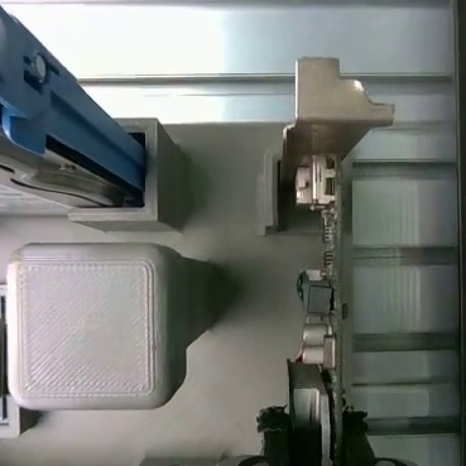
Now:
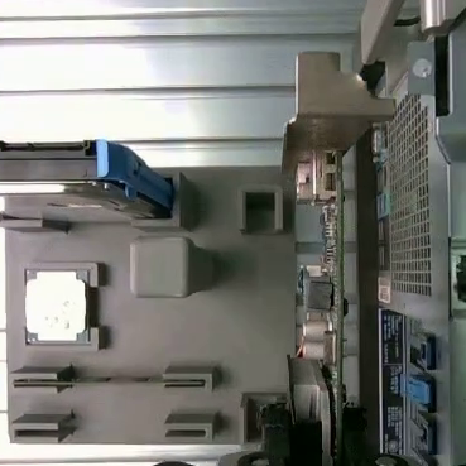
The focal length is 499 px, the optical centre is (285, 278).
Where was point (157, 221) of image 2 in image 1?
[117, 212]
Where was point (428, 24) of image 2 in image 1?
out of view
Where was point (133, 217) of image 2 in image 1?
[72, 205]
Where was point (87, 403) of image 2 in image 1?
out of view
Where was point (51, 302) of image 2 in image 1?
out of view
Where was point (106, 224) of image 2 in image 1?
[32, 218]
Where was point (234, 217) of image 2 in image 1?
[251, 207]
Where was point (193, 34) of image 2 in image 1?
out of view
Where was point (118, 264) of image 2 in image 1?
hidden
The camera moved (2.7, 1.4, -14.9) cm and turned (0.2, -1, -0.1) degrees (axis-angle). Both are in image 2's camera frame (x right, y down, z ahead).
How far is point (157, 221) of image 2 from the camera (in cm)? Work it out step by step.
In image 1: (117, 212)
Lens distortion: small
Without the rotation = (117, 212) rotated by (-0.2, 1, 0.1) degrees = (127, 214)
Parallax in x = 127 - 157 = -30 px
Pixels from centre = 127 - 285 = -158 px
Depth = (focal length × move right - pixels from centre × move ahead) / parallax = (499 × 2.7 - (-158) × (-14.9)) / (-30) = (1347.3 - 2354.2) / (-30) = -1006.9 / (-30) = 33.6 cm
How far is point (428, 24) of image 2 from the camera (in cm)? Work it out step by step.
In image 1: out of view, so can't triangulate
Depth ≈ 21.7 cm
